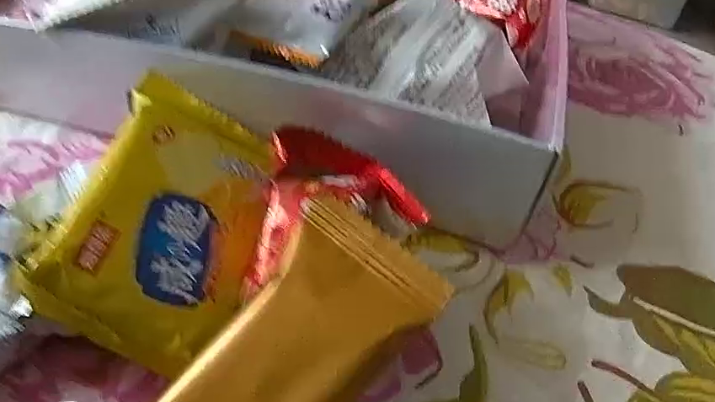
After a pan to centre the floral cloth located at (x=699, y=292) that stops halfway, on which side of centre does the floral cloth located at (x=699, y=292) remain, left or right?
Right.

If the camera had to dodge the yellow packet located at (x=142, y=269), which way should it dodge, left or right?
Right.

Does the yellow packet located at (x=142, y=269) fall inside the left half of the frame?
Yes.

